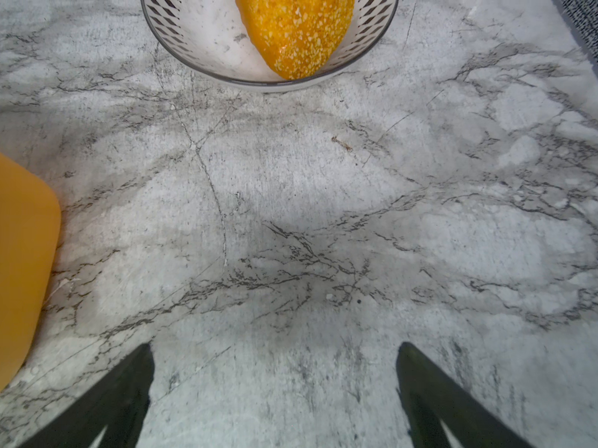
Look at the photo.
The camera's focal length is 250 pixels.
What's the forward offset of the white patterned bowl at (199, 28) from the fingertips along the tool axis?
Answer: 21.6 centimeters
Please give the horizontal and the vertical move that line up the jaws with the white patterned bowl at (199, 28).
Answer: left by 7.3 centimeters, up by 13.0 centimeters
